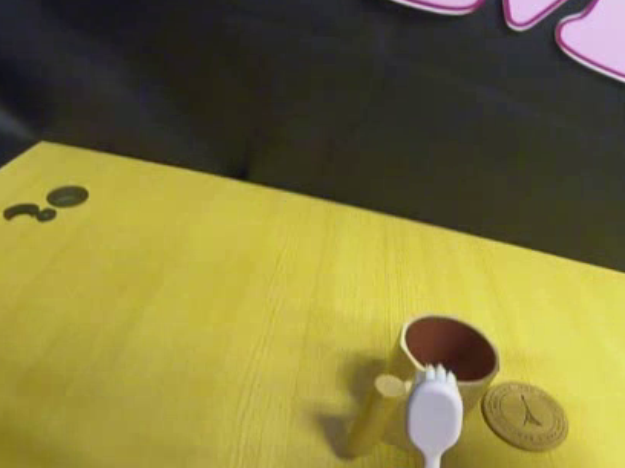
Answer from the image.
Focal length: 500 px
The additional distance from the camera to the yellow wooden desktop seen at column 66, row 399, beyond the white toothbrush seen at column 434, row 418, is 21.5 centimeters.
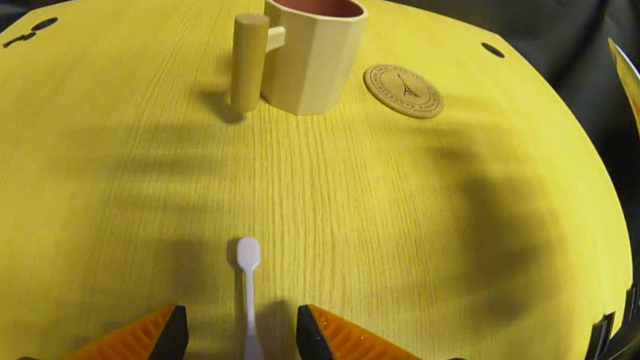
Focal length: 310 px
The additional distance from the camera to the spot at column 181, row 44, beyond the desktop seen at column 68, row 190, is 12.2 centimeters.
